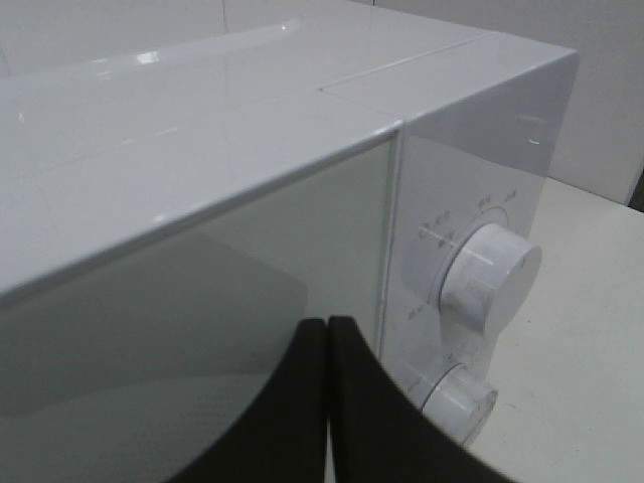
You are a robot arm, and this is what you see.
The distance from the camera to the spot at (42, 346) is 0.079 metres.
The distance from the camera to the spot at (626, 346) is 0.410 metres.
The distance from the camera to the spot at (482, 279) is 0.187 metres.
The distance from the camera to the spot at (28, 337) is 0.077 metres.
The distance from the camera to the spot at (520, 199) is 0.223 metres.
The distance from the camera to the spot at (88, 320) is 0.083 metres.
